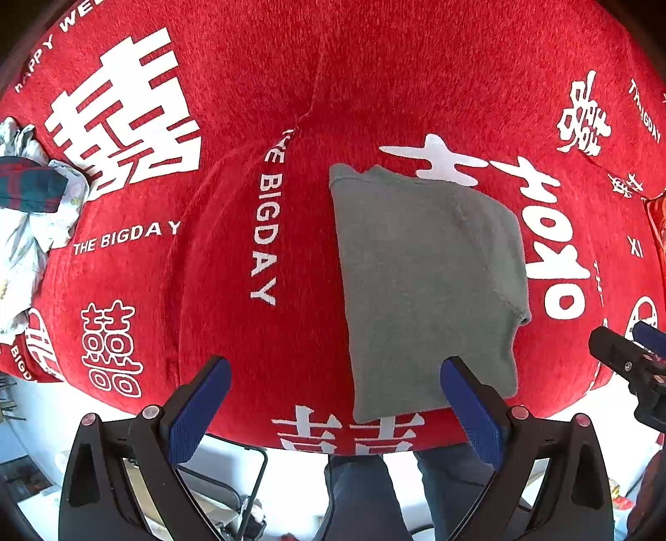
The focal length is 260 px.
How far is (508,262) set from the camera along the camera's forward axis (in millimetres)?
267

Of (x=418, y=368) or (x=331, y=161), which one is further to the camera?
(x=331, y=161)

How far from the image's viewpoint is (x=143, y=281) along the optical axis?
330mm

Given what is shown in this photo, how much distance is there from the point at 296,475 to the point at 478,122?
3.626 ft

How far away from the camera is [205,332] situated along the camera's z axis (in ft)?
1.03

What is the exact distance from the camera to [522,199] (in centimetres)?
33.1

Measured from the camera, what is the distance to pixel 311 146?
0.36m

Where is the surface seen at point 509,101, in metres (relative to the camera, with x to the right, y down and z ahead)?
(0.273, -0.283, 0.253)

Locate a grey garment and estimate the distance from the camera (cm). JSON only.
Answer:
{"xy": [429, 283], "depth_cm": 25.8}

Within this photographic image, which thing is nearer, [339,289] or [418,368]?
[418,368]

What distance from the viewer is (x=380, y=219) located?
0.913 ft

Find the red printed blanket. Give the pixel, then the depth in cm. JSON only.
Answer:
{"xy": [258, 104], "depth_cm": 31.4}

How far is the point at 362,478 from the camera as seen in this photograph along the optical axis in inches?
13.47

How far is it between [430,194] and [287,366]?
0.905 ft

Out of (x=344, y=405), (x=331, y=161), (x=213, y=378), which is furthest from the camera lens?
(x=331, y=161)

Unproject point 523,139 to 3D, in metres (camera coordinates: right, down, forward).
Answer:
(0.356, -0.271, 0.329)

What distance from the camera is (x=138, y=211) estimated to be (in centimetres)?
35.3

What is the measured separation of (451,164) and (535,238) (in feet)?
0.60

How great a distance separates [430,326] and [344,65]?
0.34 meters
